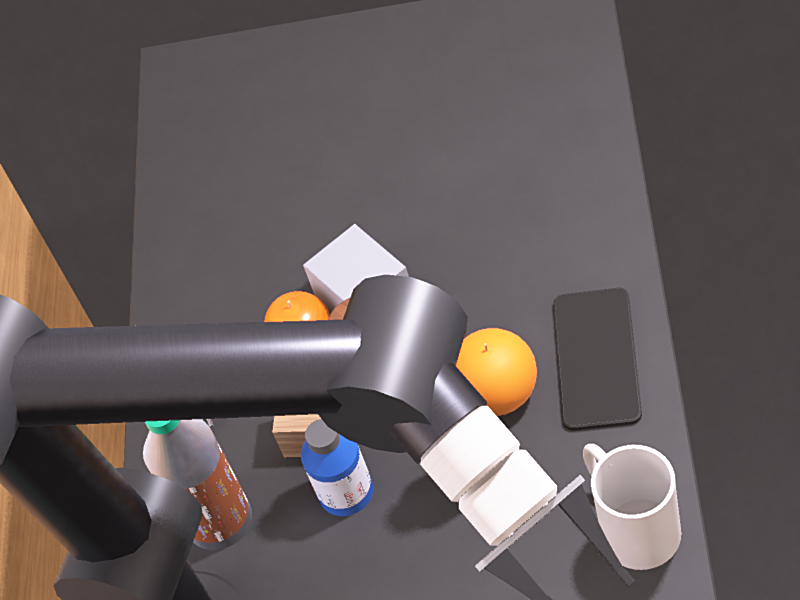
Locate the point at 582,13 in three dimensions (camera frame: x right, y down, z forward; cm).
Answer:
(20.5, -32.1, 203.3)

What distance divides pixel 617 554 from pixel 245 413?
1.430 feet

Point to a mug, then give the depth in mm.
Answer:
[635,493], 1659 mm

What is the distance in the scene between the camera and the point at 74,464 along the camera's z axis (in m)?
1.381

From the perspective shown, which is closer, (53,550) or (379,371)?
(379,371)

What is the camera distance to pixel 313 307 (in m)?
1.798

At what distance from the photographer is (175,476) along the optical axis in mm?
1613

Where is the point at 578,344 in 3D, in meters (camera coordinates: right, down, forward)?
(0.174, 0.043, 1.773)

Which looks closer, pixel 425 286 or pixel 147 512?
pixel 425 286

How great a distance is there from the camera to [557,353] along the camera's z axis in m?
1.773

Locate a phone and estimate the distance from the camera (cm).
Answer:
(596, 359), 175.9 cm

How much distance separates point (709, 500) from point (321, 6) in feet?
3.972

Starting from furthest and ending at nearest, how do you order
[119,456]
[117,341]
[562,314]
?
[119,456] → [562,314] → [117,341]

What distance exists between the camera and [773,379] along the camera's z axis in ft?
8.656

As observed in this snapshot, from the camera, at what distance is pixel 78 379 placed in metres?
1.305

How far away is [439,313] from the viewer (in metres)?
1.379

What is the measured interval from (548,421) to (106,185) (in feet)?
5.021

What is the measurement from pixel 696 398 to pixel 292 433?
1058mm

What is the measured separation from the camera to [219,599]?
5.429ft
